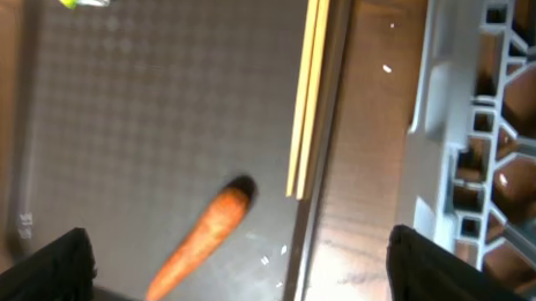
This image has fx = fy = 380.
The distance from the fingertips to the carrot @ column 224, row 215 is 0.188 m.
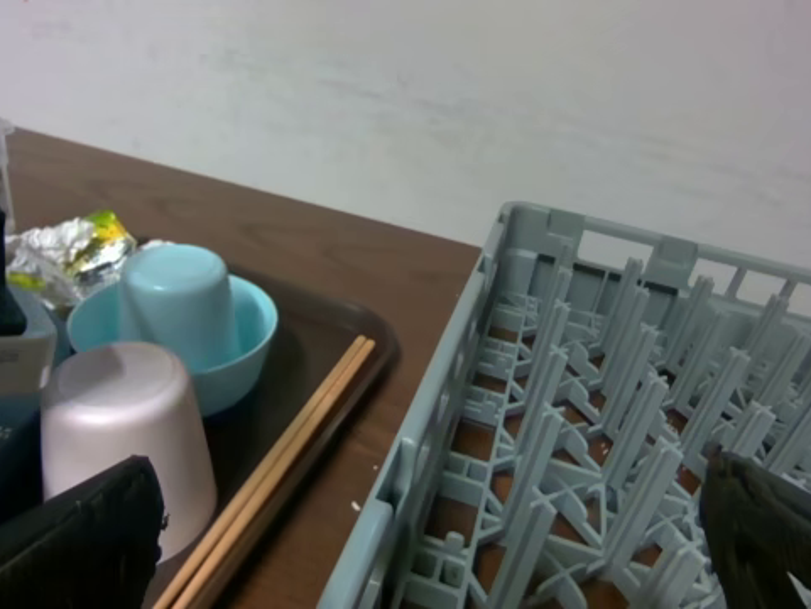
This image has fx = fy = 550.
The distance from the fingertips to the small blue dish @ column 223, row 381 is 0.244 m.
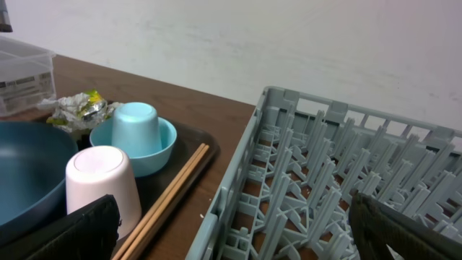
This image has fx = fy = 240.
The distance from the fingertips to the small blue dish @ column 146, row 165 is 0.250 m.
